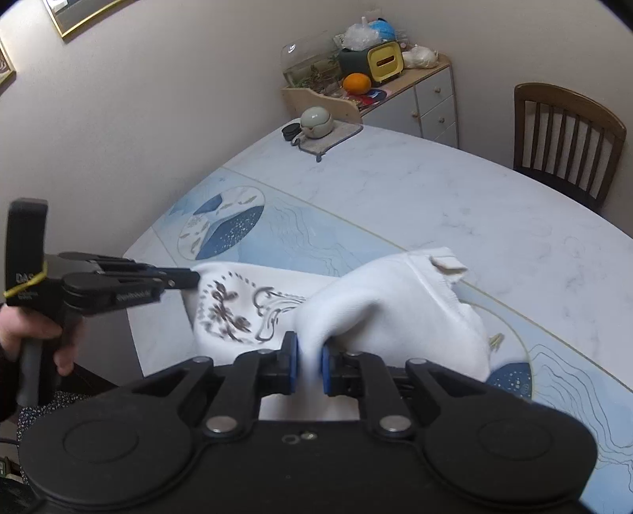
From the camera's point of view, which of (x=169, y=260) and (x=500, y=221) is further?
(x=169, y=260)

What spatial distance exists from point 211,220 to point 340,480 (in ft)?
2.31

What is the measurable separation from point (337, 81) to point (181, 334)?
89.5 cm

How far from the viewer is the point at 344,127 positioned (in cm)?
75.9

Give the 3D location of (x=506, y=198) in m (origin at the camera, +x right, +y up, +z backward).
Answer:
(0.340, 0.135, -0.447)

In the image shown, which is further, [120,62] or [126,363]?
[126,363]

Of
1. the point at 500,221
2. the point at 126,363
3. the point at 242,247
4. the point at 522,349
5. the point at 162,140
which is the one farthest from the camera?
the point at 126,363

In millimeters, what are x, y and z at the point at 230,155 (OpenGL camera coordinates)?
(-285, 382, -873)

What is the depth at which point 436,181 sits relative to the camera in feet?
1.72

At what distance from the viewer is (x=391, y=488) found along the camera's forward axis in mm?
41

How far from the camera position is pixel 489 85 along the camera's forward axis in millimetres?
825

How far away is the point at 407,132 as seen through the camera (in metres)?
0.91

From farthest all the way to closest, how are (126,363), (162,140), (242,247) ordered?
1. (126,363)
2. (162,140)
3. (242,247)

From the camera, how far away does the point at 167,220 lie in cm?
76.3

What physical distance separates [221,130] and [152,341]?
65.2 centimetres

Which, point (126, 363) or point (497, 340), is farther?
point (126, 363)

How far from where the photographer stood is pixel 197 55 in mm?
621

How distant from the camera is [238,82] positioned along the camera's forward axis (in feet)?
2.45

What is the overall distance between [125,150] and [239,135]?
369 millimetres

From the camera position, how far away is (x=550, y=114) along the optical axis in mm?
710

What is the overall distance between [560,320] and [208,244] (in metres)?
0.67

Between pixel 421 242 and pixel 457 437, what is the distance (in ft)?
1.41

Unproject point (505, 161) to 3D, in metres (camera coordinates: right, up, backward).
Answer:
(0.808, 0.485, -1.031)
